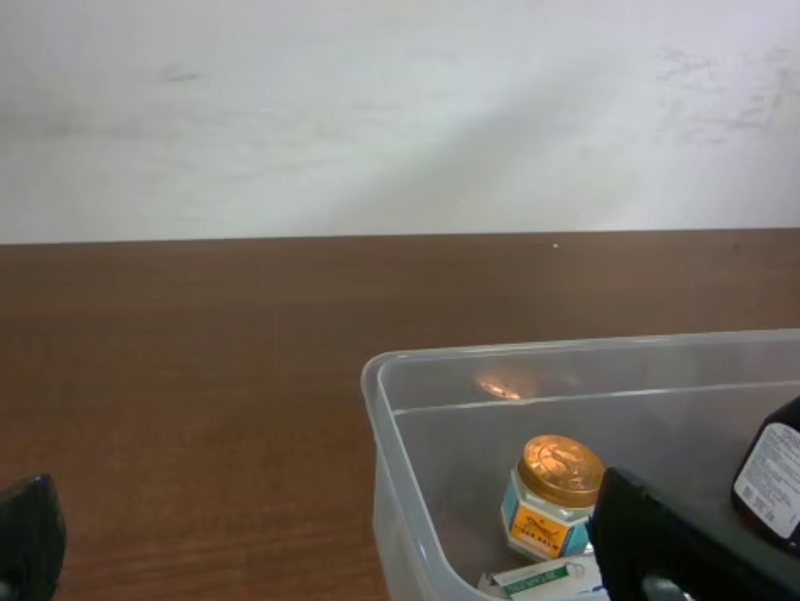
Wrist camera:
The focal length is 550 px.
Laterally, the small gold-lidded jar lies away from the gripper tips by 104mm to the right.
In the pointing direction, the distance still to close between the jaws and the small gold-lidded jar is 122mm.
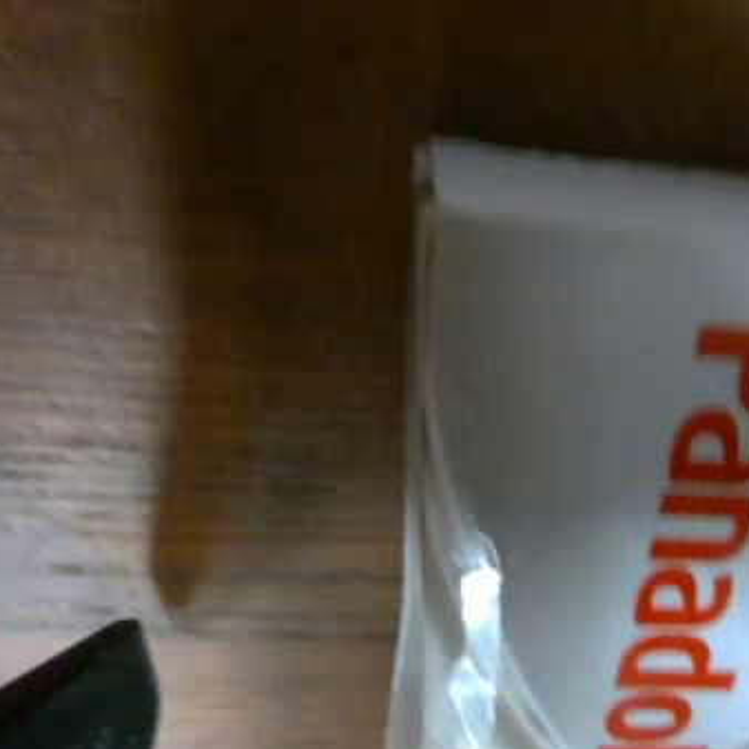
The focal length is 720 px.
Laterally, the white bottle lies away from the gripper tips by 20mm to the right.
